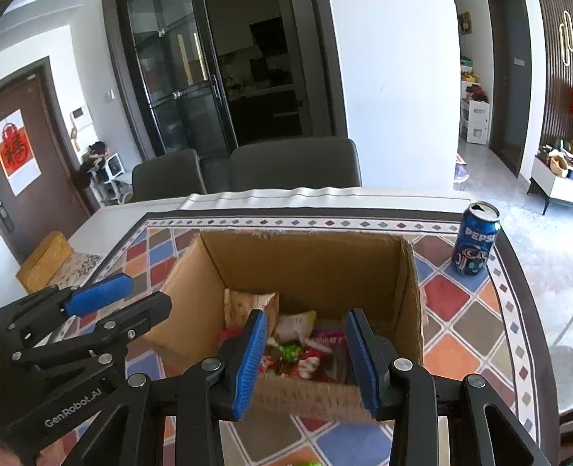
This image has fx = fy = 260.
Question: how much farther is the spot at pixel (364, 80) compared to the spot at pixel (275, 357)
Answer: approximately 29.6 in

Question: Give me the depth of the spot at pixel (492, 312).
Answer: approximately 10.5 in

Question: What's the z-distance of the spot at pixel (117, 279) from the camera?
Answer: approximately 6.2 in

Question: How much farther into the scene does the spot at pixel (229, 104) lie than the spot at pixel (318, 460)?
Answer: approximately 50.2 in

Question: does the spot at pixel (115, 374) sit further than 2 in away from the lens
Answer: yes

